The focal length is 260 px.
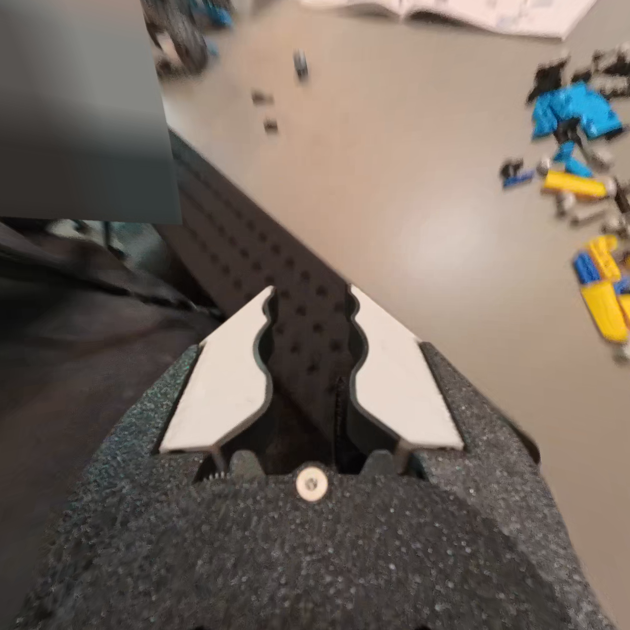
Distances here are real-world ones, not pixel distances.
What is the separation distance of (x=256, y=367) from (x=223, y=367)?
0.01 metres

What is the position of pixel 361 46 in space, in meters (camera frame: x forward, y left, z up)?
(0.336, -0.060, 0.342)

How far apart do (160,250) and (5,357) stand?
196mm

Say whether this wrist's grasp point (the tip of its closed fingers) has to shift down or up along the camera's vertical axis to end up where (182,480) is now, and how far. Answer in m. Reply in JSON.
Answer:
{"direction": "down", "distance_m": 0.050}

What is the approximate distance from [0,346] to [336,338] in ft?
0.68

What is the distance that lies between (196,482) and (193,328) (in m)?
0.20

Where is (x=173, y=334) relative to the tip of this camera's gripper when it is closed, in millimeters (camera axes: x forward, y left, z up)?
(73, 119, -32)

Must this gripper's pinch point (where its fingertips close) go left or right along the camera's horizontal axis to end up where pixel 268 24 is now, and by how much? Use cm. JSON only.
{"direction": "left", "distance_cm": 7.0}

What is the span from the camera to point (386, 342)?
0.09 metres

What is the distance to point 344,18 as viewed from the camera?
14.28 inches

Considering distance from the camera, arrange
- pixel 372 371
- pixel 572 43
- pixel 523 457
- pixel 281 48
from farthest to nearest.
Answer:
1. pixel 281 48
2. pixel 572 43
3. pixel 372 371
4. pixel 523 457

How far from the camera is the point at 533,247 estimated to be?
208mm

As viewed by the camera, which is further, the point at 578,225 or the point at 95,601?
the point at 578,225

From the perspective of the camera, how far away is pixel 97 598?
3.9cm

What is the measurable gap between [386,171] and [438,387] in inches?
9.99

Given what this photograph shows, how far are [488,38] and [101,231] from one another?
1.62 m

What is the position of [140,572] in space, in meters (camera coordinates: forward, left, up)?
(0.041, 0.027, -0.040)

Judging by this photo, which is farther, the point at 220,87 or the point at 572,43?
the point at 220,87

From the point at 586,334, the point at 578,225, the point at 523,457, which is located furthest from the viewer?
the point at 578,225

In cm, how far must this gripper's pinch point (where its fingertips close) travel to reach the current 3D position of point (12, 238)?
22.4

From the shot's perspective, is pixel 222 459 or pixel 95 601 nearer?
pixel 95 601

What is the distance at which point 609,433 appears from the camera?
16.3cm

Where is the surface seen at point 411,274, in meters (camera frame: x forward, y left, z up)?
(0.225, -0.082, 0.034)

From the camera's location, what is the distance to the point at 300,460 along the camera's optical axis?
0.624 feet

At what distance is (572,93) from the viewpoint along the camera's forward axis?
0.766 feet

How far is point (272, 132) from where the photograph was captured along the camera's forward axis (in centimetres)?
32.5

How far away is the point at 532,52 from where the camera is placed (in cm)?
26.8
